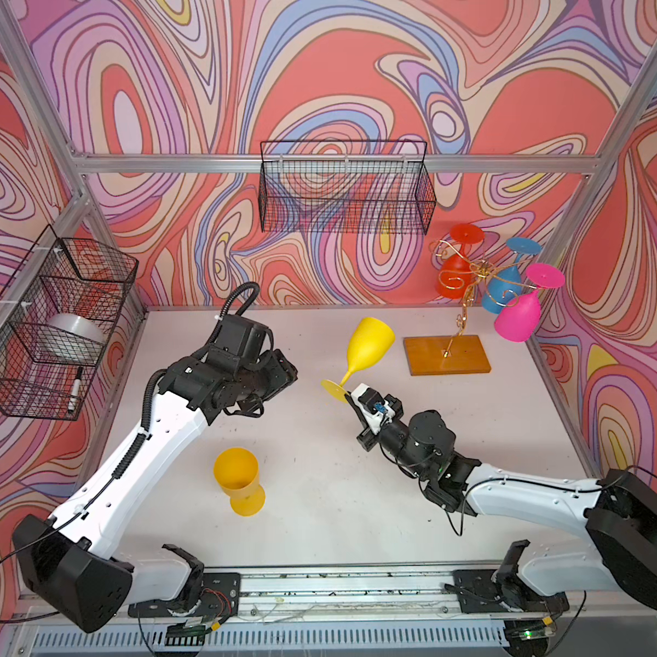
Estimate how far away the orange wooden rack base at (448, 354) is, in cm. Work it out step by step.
Endpoints: (407, 357), (488, 352)
True span ≈ 22.6 cm
Span in the image = sqrt((488 - 407)^2 + (357 - 352)^2) = 81 px
Focal length ≈ 400 px
Depth = focal length * true span / span in the image = 400 * 22.6 / 81 = 111.6 cm
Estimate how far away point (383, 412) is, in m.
0.64
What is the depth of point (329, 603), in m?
0.74
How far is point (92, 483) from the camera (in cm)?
42.6
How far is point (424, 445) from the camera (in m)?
0.61
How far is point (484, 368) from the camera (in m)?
1.09
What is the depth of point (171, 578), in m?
0.60
